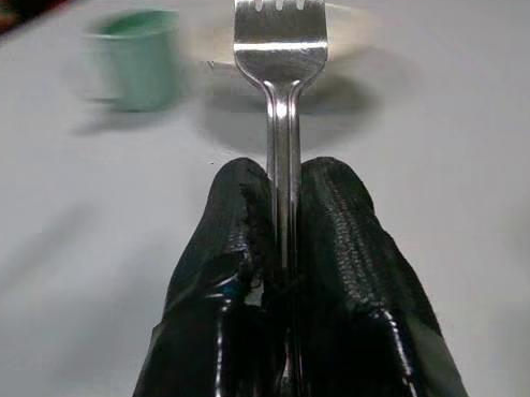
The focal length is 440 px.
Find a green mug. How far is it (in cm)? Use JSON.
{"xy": [146, 77], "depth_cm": 39.5}
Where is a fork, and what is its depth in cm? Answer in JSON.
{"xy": [280, 33], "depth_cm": 11.9}
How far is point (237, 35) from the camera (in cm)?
12.0
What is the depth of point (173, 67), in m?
0.410
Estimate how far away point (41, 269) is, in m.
0.257
